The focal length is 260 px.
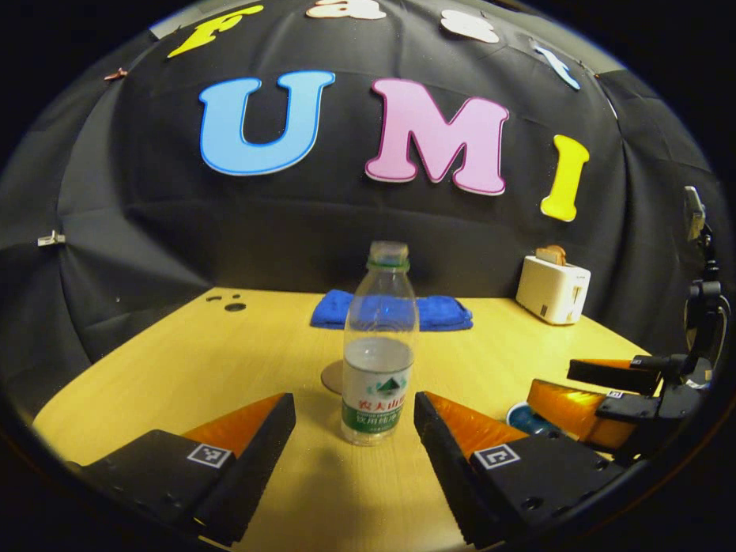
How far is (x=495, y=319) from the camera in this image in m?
0.550

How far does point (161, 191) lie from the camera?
434mm

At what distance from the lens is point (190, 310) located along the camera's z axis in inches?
18.38

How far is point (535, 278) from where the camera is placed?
23.87 inches

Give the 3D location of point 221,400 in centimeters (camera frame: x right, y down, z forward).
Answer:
(-17.6, 17.3, 23.5)

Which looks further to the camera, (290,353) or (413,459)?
(290,353)

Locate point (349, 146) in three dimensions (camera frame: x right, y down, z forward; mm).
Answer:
(-34, -313, 473)

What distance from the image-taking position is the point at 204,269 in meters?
0.541

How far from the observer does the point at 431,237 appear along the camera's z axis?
59.0cm

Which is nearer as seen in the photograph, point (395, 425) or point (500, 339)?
point (395, 425)

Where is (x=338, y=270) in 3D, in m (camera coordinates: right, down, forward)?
(-0.069, -0.016, 0.591)

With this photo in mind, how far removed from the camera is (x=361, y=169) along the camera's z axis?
0.499 metres

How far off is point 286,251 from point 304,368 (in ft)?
1.080

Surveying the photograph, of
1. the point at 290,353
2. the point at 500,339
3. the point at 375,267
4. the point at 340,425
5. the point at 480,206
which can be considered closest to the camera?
the point at 375,267

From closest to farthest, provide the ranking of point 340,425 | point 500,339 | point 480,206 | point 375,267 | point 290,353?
point 375,267 → point 340,425 → point 290,353 → point 500,339 → point 480,206

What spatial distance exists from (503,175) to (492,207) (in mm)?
104

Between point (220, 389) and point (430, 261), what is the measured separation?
0.539 meters

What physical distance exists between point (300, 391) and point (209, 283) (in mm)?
453

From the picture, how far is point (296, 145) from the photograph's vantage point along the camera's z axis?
0.454 m

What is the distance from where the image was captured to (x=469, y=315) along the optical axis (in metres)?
0.500

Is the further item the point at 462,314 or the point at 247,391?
the point at 462,314

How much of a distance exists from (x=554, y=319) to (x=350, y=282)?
55.1cm

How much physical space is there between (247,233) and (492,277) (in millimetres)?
658
